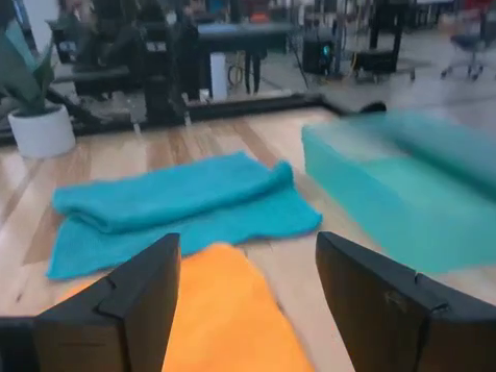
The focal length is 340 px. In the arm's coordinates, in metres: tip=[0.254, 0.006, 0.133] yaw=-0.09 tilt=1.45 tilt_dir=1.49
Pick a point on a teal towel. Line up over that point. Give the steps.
Teal towel: pixel (183, 200)
Spot straight below the gripper: below the image
Offset right in the image ~ -0.050 m
Offset up in the image ~ 0.260 m
Image right, in the arm's axes = (cos(yaw), sin(yaw)) = (cos(-0.09), sin(-0.09)) = (0.996, -0.090)
Image up, in the arm's axes = (-sin(yaw), cos(yaw)) = (0.090, 0.996)
Move = offset right * image right + offset up * image up = -0.050 * (0.996, -0.090) + 0.260 * (0.090, 0.996) = (-0.026, 0.263) m
Goal = tip + move = (0.254, 0.006) + (-0.026, 0.263) = (0.228, 0.269) m
Distance to move = sqrt((-0.026)**2 + 0.263**2) = 0.264 m
Lined up before the move (within 0.02 m)? 0.264 >= 0.02, so no
